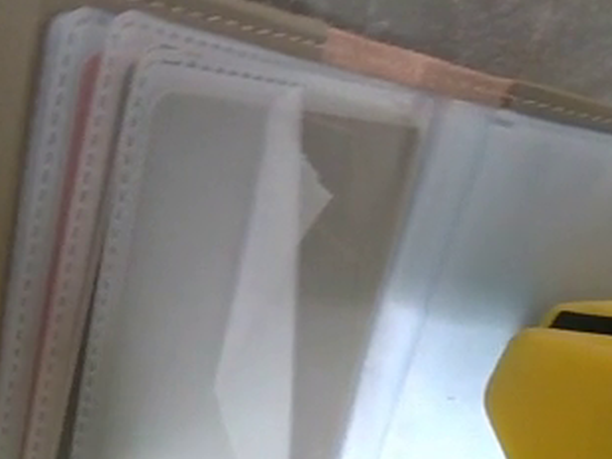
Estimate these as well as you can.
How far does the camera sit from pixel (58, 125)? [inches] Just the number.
3.4
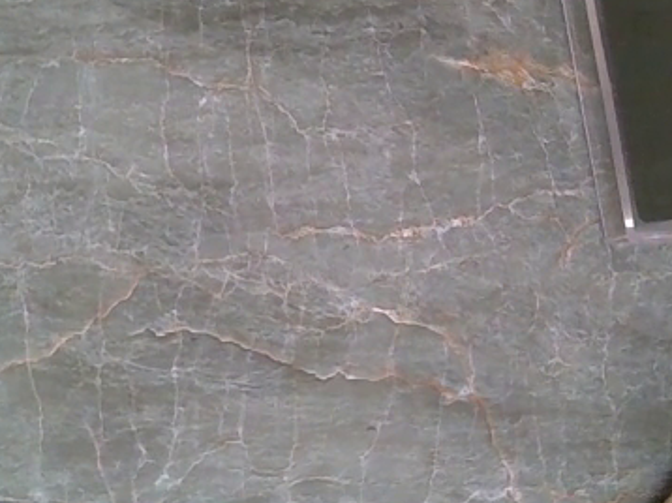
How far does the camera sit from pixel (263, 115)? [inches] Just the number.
8.4
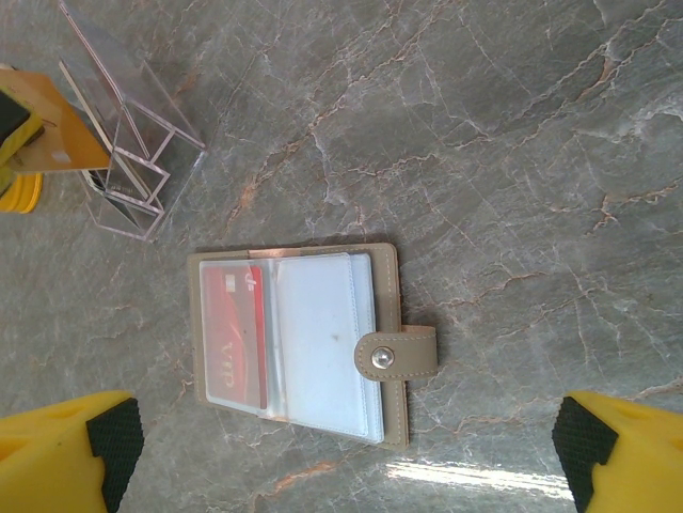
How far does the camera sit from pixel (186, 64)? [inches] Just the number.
11.4
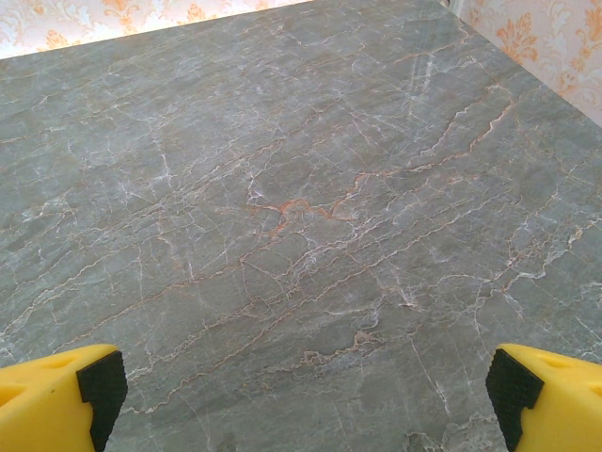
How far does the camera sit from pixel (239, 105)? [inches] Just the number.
10.6
